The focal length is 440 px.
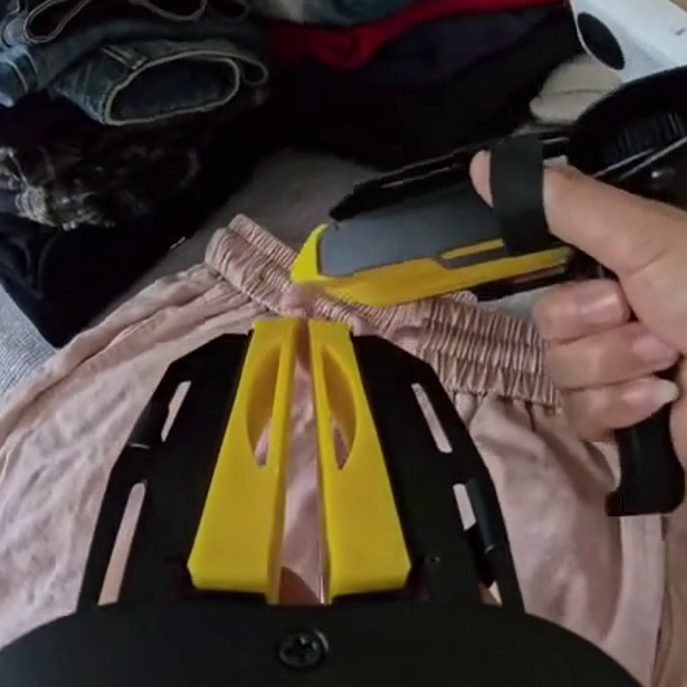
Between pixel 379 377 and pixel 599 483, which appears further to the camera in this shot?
pixel 599 483

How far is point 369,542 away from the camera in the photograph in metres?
0.069

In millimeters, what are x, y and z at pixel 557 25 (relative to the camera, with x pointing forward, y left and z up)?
(419, -277, 387)

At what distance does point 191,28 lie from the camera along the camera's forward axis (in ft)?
0.884

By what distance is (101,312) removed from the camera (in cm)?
37.2

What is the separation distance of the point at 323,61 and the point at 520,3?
0.245 metres

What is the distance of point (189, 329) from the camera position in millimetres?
304

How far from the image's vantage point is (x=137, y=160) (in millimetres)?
339

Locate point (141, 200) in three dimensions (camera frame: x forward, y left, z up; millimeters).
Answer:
(361, 185, 130)

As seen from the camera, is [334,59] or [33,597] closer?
[33,597]

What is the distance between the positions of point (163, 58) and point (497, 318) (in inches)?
11.10

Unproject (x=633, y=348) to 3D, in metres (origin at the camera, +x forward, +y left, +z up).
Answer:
(0.106, -0.080, -0.003)

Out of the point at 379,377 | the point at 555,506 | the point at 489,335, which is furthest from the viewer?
the point at 489,335

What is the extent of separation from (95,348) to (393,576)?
0.318m

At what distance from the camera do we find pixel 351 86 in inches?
14.10

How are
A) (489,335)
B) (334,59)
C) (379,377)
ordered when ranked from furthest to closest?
(334,59)
(489,335)
(379,377)

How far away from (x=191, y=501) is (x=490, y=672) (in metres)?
0.055

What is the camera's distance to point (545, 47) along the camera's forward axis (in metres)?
0.410

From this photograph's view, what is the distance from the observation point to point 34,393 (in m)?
0.295

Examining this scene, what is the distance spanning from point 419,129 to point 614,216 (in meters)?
0.306

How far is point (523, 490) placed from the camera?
185 millimetres

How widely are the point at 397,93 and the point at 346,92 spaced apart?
53 millimetres

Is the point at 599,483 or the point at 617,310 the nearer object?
the point at 617,310
